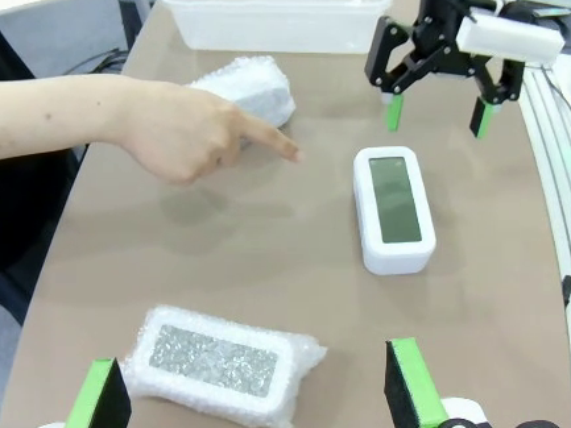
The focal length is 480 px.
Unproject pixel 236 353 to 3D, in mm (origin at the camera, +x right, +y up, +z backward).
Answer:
(-41, -121, -402)

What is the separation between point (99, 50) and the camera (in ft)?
7.159

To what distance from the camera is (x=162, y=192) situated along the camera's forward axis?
567mm

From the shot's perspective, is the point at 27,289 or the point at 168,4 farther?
the point at 27,289

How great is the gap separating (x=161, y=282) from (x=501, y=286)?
1.209 feet

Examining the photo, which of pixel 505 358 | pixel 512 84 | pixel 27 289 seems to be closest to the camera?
pixel 512 84

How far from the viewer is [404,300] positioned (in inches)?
18.85

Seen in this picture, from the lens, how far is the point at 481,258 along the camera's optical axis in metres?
0.500

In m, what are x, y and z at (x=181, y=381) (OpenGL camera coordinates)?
(-0.088, -0.143, -0.387)

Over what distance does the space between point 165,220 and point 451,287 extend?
32.8cm

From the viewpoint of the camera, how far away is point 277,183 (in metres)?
0.566

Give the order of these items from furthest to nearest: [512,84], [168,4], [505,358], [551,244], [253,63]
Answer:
[168,4] > [253,63] > [551,244] > [505,358] > [512,84]

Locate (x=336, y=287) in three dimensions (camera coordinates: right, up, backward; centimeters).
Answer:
(5.4, -7.6, -49.1)

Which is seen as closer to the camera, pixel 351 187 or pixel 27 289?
pixel 351 187

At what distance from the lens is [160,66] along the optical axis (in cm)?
69.8

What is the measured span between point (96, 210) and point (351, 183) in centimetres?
31.0

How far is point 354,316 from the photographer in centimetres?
47.3

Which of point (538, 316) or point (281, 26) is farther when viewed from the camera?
point (281, 26)

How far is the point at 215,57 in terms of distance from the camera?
2.291ft

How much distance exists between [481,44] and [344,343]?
303mm

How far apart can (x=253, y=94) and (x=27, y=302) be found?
527 millimetres

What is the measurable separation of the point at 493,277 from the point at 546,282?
66 millimetres

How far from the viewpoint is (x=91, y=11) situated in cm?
239.7
